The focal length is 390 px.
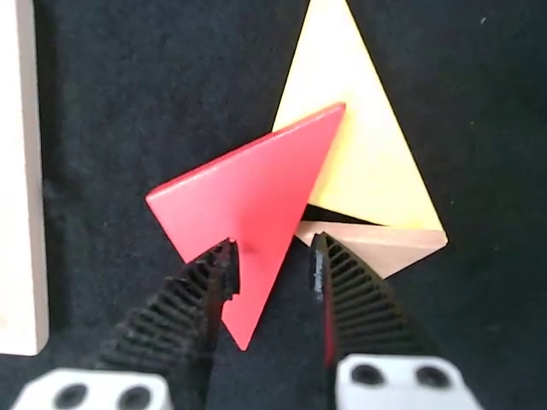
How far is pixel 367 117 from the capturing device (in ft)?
0.409

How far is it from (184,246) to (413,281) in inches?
3.31

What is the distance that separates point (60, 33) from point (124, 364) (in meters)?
0.098

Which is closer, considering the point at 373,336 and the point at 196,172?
the point at 373,336

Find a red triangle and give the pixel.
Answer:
[255, 191]

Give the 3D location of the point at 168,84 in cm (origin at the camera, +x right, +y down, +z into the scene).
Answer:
(-3.1, -3.6, 12.3)

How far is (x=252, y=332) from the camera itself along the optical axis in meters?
0.143

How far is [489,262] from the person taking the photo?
14.2 cm

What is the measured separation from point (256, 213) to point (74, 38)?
7.7cm

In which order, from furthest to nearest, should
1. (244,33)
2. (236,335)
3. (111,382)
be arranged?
(236,335)
(244,33)
(111,382)

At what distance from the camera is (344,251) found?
11.6cm

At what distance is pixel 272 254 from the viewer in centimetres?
13.2

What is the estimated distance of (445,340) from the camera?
0.151m

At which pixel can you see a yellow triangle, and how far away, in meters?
(358, 144), 0.127 meters

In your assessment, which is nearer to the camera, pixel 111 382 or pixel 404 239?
pixel 111 382

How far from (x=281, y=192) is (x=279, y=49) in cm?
4.5

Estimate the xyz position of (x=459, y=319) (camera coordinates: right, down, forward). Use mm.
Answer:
(73, 46, 149)

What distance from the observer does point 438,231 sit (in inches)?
5.34

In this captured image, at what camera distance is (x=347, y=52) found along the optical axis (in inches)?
4.68
